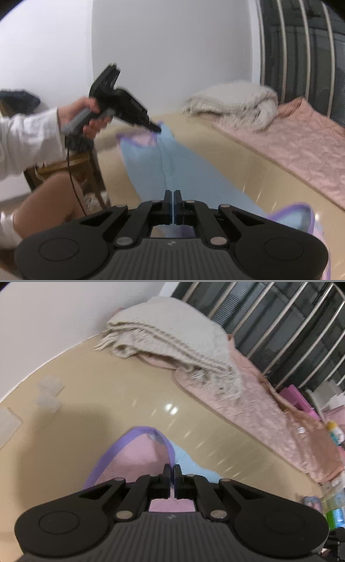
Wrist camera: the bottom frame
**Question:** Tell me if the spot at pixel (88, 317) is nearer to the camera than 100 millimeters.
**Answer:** No.

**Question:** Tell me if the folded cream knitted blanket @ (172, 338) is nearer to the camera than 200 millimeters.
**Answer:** No.

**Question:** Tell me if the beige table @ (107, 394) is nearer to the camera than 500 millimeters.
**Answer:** Yes.

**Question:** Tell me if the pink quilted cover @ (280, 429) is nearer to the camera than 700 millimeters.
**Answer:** Yes.

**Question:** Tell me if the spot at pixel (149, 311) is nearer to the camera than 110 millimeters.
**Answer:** No.

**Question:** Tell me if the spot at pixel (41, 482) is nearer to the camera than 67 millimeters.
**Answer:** No.

